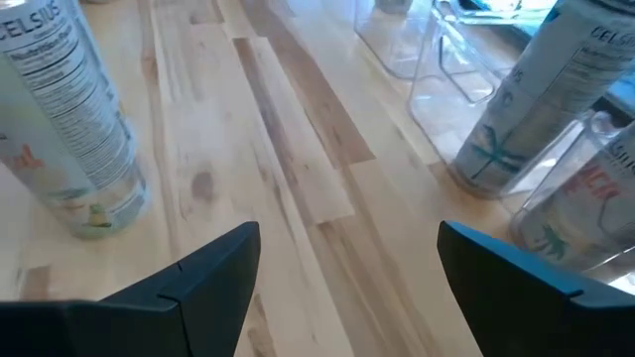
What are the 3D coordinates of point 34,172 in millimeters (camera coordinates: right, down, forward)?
(-147, -3, 162)

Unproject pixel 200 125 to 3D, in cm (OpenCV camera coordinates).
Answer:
(-11.4, -4.9, 29.7)

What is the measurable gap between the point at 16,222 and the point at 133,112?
12.5cm

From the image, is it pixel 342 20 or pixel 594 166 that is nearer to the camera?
pixel 594 166

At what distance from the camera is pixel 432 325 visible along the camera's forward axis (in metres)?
0.21

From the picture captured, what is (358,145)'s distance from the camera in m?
0.31

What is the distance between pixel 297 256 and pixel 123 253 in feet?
0.38

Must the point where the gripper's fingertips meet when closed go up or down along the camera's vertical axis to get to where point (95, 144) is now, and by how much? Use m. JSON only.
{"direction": "up", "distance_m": 0.037}

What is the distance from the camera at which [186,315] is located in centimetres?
6.0

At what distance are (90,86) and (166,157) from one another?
118 millimetres

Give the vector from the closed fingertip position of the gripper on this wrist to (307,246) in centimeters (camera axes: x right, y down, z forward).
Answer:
(-2.3, 3.1, 12.7)

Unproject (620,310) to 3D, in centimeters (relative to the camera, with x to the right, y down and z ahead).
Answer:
(4.5, 2.0, 4.9)

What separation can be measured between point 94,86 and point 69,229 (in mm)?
106

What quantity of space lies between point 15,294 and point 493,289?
10.00 inches

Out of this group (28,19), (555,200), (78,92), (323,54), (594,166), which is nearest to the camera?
(28,19)

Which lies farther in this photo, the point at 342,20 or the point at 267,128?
the point at 342,20

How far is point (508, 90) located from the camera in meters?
0.22

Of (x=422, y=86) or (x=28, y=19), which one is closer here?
(x=28, y=19)

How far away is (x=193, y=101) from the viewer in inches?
12.47

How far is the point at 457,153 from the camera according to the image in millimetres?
295

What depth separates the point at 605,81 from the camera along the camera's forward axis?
0.619ft

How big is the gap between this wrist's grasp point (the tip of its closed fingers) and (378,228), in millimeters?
149

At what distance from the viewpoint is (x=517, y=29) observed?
496mm

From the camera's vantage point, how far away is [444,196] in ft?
0.93

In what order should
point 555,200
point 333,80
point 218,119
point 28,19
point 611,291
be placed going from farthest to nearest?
point 333,80
point 218,119
point 555,200
point 28,19
point 611,291

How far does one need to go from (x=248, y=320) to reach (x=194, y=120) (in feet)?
0.63

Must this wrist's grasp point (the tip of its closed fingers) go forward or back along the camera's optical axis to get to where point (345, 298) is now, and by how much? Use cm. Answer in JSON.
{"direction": "forward", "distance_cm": 10.6}
